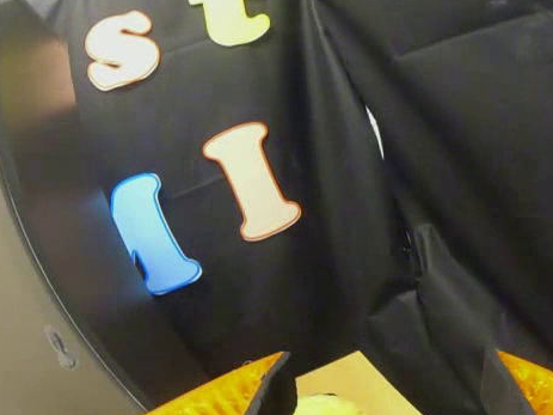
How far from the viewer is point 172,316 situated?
89.9 cm

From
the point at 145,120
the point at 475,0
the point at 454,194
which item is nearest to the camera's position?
the point at 475,0

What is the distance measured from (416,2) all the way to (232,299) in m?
0.87

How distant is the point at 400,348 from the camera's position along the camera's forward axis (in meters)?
0.96

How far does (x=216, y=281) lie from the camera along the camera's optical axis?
0.93m

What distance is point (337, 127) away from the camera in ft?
3.07

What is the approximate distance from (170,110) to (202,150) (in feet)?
0.46

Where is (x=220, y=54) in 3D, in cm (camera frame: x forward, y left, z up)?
(92.9, 17.0, 44.3)

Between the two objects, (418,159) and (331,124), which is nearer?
(418,159)

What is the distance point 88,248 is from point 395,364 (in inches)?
34.85

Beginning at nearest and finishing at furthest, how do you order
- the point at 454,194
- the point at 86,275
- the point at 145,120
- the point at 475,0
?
the point at 86,275
the point at 475,0
the point at 454,194
the point at 145,120

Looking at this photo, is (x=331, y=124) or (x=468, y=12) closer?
(x=468, y=12)

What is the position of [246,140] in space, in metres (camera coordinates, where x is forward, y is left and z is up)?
(0.943, 0.079, 0.186)

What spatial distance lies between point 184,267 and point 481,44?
0.81m

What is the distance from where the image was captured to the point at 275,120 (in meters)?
0.95

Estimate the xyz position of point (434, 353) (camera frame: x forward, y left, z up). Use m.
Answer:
(0.912, -0.404, -0.461)

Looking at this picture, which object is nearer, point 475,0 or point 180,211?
point 475,0

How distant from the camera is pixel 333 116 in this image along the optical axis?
36.87 inches

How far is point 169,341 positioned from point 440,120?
0.69m

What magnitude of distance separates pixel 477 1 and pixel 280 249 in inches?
30.25

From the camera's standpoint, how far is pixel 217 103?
36.52 inches

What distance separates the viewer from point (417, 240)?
0.88 m

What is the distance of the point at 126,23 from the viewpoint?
86.5cm
